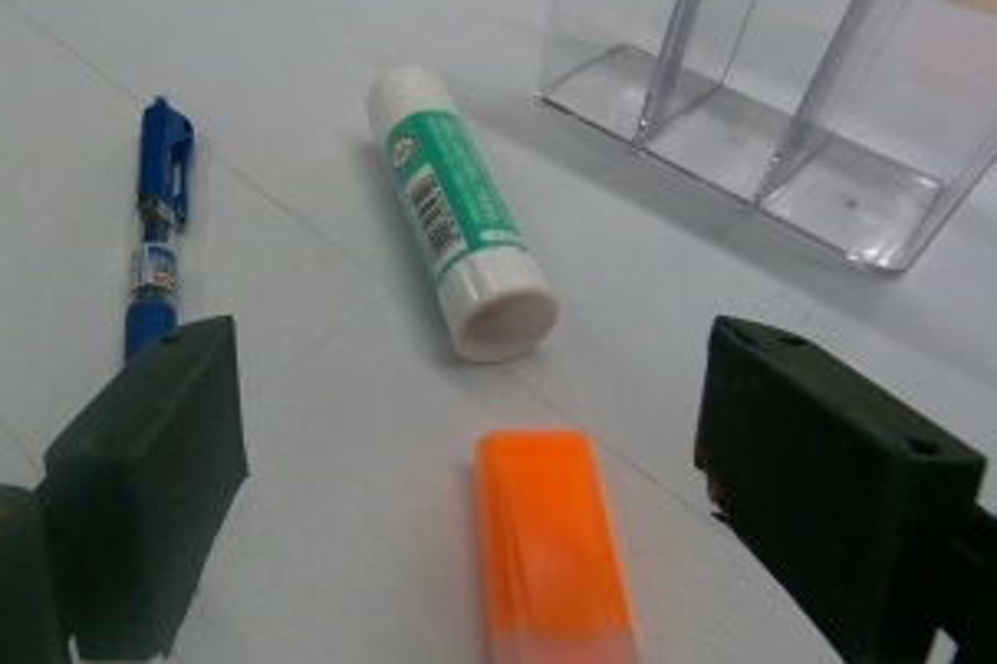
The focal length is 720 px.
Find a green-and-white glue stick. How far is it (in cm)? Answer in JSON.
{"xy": [459, 212], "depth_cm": 17.3}
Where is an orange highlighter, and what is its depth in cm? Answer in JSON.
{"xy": [554, 563], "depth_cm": 12.6}
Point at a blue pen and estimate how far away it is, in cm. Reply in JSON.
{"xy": [153, 235], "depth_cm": 19.0}
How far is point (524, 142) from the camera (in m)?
0.235
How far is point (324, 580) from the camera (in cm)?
13.9
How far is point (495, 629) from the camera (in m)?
0.125
